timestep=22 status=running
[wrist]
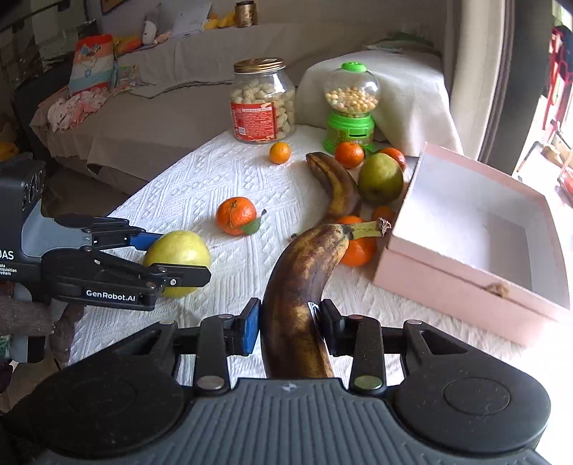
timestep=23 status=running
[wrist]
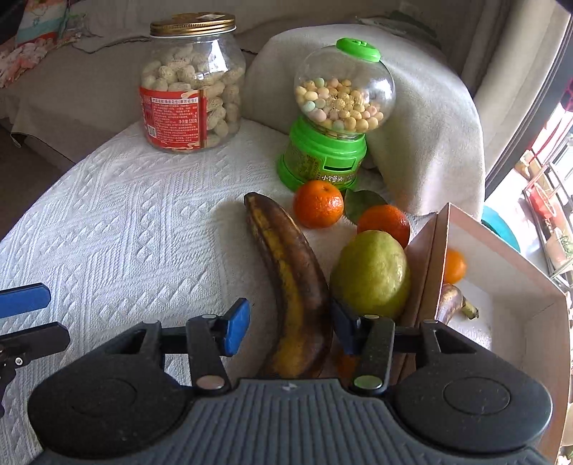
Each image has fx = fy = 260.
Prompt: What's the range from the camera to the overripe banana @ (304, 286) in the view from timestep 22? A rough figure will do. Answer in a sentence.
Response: It's roughly 13 centimetres from the lens.

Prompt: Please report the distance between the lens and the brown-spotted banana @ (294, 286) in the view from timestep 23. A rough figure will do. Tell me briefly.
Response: Roughly 17 centimetres.

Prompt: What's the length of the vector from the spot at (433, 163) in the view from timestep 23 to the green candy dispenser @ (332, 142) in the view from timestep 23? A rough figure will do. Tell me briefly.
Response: Around 10 centimetres, point to point.

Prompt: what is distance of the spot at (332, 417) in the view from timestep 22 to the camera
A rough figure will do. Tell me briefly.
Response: Looks like 5 centimetres.

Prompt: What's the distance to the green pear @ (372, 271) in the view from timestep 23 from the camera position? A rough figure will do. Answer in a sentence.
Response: The camera is 16 centimetres from the green pear @ (372, 271) in the view from timestep 23.

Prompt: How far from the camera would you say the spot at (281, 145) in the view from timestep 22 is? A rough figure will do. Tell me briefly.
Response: 38 centimetres.

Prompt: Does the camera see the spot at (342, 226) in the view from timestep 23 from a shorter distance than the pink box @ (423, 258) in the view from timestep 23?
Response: no

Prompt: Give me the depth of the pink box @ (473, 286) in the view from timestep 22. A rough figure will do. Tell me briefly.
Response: Somewhere near 18 centimetres.

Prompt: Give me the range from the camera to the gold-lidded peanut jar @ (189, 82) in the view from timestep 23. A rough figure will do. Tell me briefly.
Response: Estimated at 20 centimetres.

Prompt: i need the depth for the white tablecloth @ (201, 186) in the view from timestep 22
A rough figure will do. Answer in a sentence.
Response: The depth is 37 centimetres.

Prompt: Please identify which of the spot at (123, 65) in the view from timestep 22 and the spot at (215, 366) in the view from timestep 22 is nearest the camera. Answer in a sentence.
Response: It looks like the spot at (215, 366) in the view from timestep 22 is nearer.

